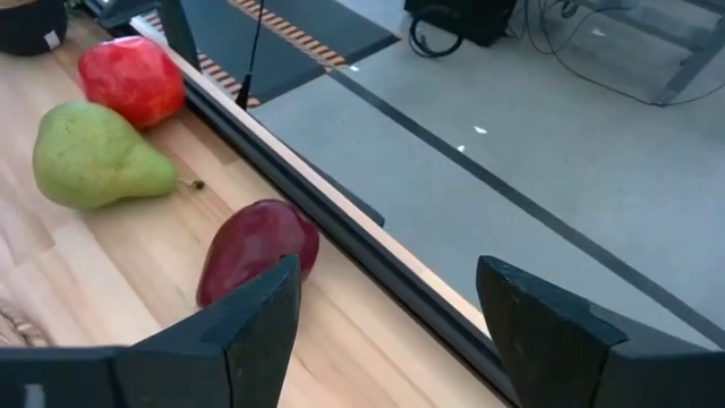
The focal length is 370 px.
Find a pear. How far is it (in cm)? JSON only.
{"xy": [99, 166], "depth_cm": 26.0}
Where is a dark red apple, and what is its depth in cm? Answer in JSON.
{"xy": [267, 231], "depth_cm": 22.8}
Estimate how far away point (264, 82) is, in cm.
173.1
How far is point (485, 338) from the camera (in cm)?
24.5
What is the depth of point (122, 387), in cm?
3.6
